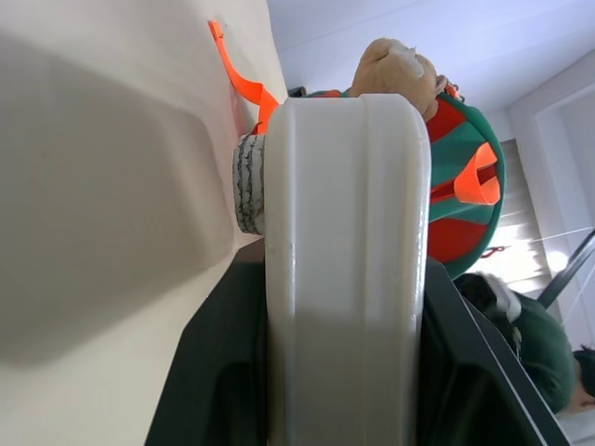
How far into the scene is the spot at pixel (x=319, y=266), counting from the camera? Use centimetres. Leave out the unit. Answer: 6.1
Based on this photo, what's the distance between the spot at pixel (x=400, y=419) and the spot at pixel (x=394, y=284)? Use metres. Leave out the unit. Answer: 0.023
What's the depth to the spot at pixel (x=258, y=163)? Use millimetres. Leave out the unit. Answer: 71
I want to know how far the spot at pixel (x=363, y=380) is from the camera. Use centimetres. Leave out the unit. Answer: 6.1
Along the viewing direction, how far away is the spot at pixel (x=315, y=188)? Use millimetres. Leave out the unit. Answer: 63
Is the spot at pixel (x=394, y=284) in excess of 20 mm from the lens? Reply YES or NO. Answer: YES.
